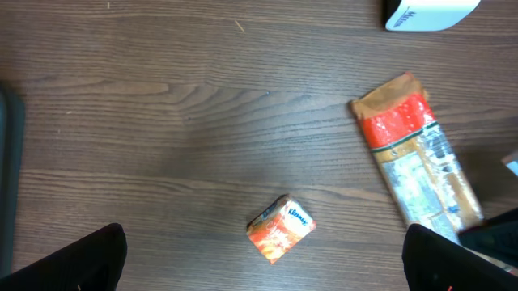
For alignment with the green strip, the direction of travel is right.
